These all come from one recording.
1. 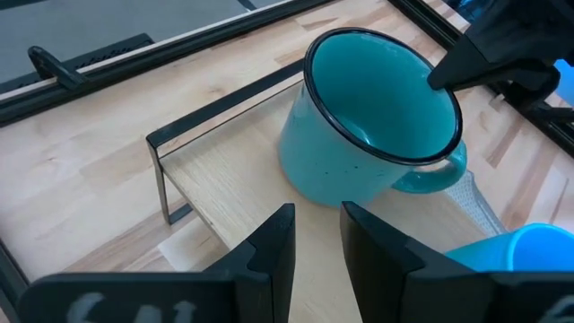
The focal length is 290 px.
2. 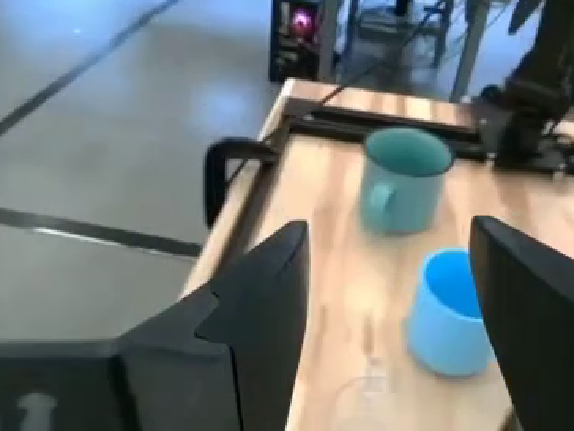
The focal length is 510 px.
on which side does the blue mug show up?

Right.

